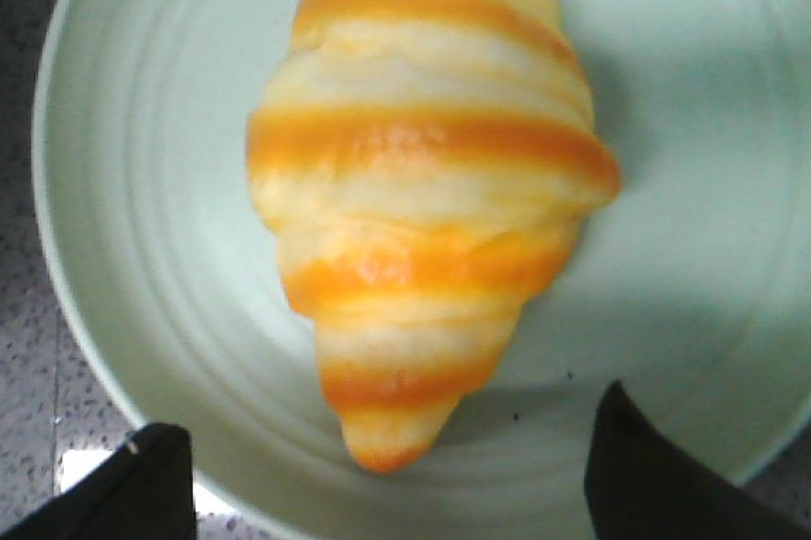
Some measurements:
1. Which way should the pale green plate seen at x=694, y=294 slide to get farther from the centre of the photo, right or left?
right
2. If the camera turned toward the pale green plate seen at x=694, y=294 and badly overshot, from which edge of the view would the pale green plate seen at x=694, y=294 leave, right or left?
left
